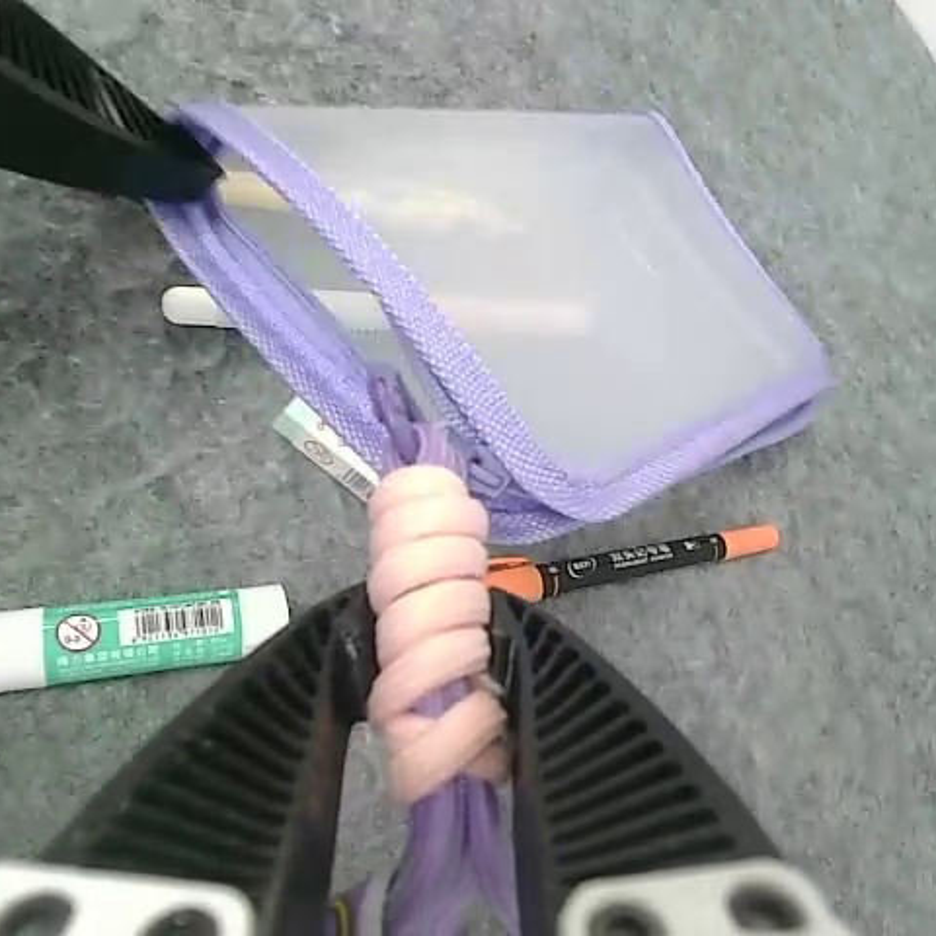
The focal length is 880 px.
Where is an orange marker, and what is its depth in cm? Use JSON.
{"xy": [521, 576], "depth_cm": 27.8}
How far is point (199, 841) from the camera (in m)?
0.081
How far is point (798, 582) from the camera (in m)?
0.333
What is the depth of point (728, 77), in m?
0.388
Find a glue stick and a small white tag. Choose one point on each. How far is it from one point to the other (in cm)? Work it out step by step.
Glue stick: at (32, 648), depth ~ 21.7 cm
Small white tag: at (316, 443), depth ~ 27.1 cm
Offset across the image ~ 7.8 cm
Depth offset = 27.1 - 21.7 = 5.4 cm
Distance = sqrt(offset across the image**2 + depth offset**2) = sqrt(7.8**2 + 5.4**2) = 9.5 cm
